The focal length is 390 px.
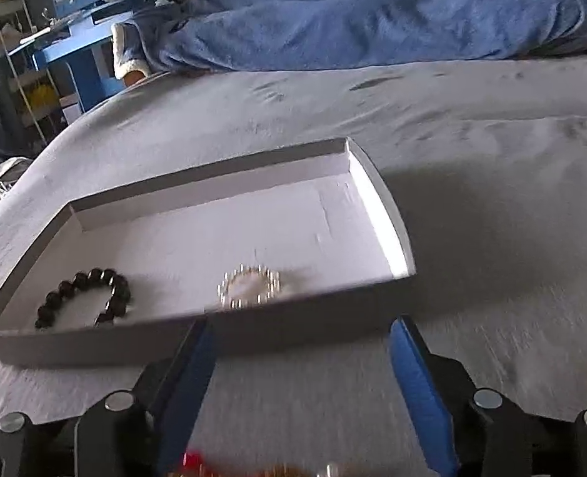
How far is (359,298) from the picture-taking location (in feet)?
0.594

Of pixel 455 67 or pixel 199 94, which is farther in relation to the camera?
pixel 199 94

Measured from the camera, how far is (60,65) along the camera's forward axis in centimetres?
177.9

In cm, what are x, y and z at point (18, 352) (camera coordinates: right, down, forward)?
(-18.6, 7.7, 20.3)

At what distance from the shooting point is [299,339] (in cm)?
19.3

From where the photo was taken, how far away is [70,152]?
610 millimetres

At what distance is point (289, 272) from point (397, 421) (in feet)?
0.409

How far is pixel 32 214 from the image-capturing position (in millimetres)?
436

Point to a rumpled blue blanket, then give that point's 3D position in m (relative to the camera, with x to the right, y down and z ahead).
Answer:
(386, 4), at (0.235, -0.594, 0.828)

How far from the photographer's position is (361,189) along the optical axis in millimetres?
305

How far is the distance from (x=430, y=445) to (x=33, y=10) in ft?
8.418

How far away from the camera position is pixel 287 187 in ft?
1.113

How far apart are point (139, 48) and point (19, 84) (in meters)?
1.355

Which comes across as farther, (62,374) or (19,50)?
(19,50)

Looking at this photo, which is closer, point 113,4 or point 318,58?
point 318,58

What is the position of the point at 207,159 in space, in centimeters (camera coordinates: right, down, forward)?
(-10.7, -9.7, 46.3)

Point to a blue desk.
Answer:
(86,54)

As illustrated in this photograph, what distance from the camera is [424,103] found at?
0.506m

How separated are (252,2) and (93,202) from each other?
103.0 cm
